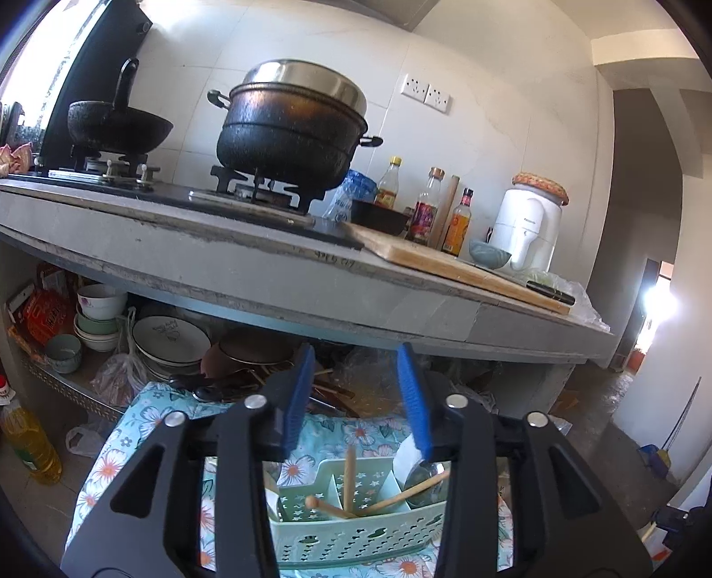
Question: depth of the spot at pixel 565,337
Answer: 40.5 cm from the camera.

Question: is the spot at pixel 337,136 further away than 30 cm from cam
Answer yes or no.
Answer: yes

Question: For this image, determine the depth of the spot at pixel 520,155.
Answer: I'd say 86.4 cm.

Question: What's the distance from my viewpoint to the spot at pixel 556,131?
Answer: About 86.0 cm.

